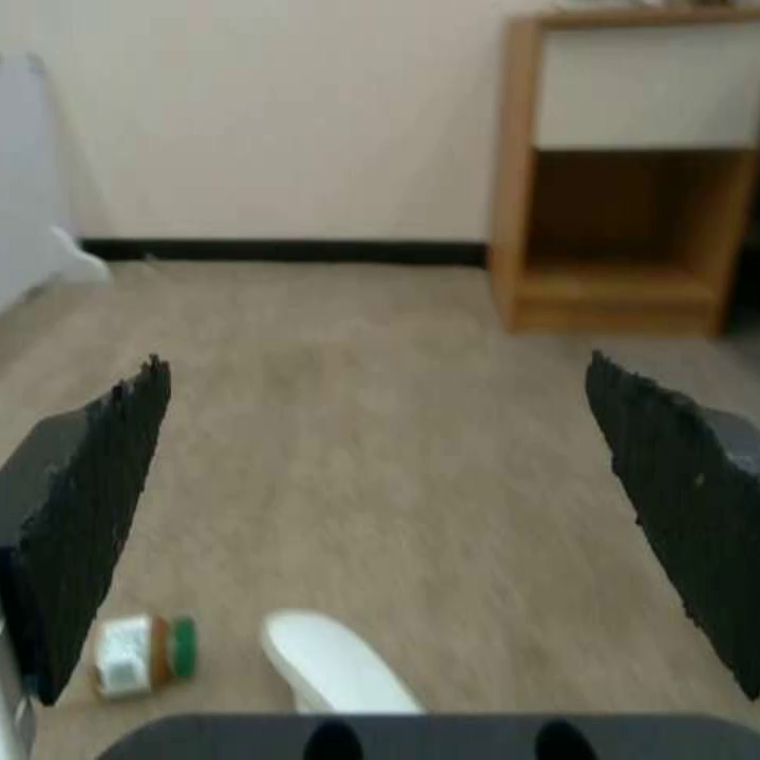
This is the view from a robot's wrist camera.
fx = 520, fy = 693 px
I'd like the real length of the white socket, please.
no white socket in this image

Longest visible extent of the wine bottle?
not found

